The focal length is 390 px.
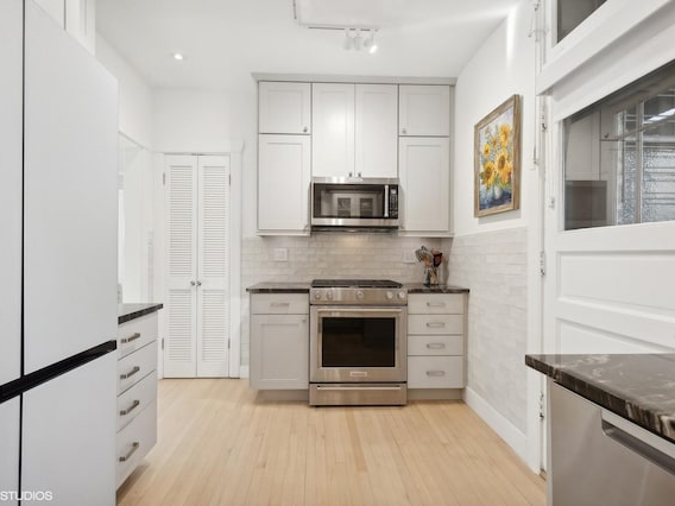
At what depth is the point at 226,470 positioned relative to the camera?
2.17m

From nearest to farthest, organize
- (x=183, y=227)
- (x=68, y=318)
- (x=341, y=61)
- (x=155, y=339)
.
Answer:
(x=68, y=318) < (x=155, y=339) < (x=341, y=61) < (x=183, y=227)

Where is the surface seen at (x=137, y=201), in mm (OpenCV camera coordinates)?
(-1835, -474, 3577)

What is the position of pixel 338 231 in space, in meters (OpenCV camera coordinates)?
(0.01, -0.20, 3.54)

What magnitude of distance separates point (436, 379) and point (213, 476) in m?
1.85

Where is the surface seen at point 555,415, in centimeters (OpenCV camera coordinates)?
(48, 36, 87)

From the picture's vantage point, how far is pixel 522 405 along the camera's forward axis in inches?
92.3

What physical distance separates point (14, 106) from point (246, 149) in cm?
290

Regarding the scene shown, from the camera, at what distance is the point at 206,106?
381 centimetres

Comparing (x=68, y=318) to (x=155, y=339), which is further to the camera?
(x=155, y=339)

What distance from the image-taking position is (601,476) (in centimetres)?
73

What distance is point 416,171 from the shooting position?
3.54 metres

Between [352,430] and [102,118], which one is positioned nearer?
[102,118]

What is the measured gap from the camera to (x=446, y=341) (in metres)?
3.23

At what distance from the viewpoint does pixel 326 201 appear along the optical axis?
3423 millimetres

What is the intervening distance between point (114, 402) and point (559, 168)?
7.48 ft

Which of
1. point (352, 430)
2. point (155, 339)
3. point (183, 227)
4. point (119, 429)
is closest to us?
point (119, 429)

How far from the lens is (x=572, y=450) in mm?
816

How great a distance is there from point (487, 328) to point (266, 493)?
1813mm

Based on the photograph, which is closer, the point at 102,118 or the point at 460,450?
the point at 102,118

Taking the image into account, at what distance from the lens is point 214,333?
12.5 ft

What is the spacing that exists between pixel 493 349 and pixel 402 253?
4.40 feet

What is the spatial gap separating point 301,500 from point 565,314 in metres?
1.57
